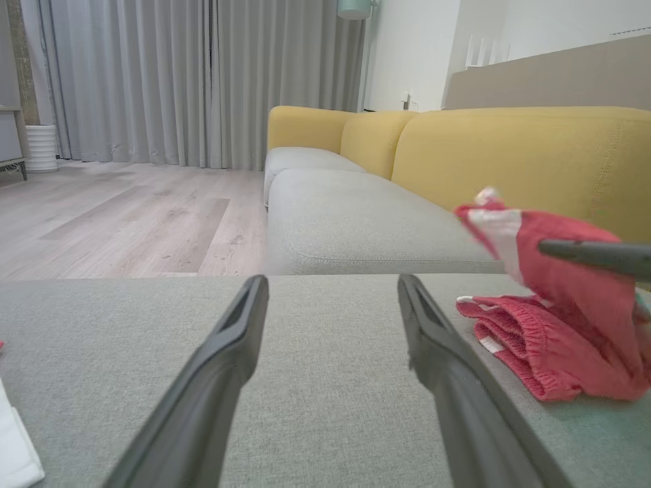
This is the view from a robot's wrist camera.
How far back from the lens is the spot at (38, 216), in centimeters? 169
From where the camera stands, is the yellow sofa located at (542, 155) or the spot at (339, 297) closer? spot at (339, 297)
The spot at (163, 93) further away than the red garment located at (574, 325)? Write 1 for yes and 0 for no. 1
How distant is the yellow sofa located at (542, 155) from the spot at (620, 373), in centimeters? 67
depth from camera for the spot at (306, 40)
Use centimeters. 337
Can you tell if the spot at (564, 46) is closer to the camera than the spot at (620, 373)? Write 1 for yes and 0 for no. 0
